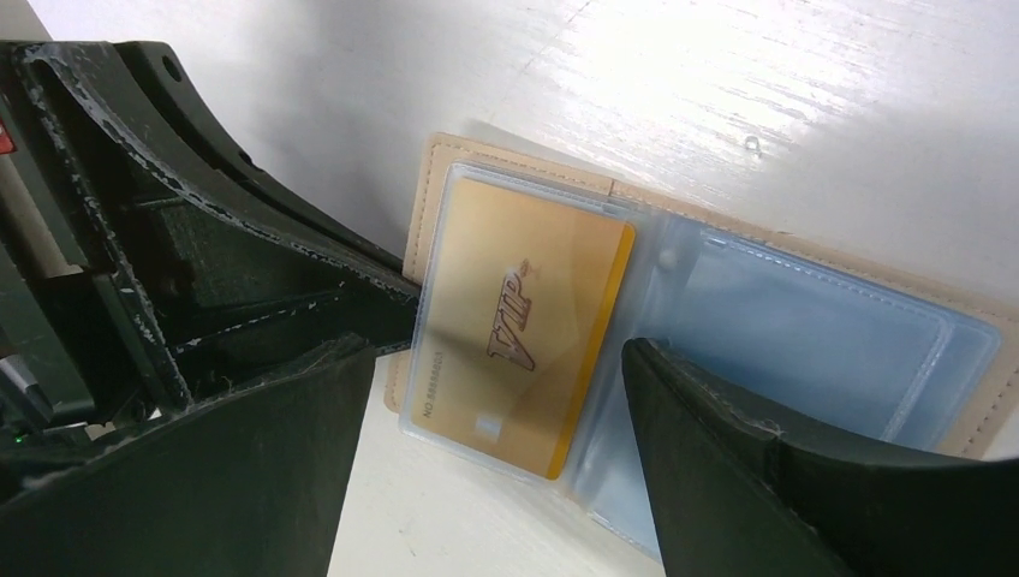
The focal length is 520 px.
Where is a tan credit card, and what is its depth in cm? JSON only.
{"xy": [532, 255], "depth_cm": 15.2}
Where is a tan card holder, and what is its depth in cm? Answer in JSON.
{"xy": [982, 417], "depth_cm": 11.7}
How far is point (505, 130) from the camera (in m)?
0.17
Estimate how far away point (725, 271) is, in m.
0.14
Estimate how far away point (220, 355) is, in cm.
15.2
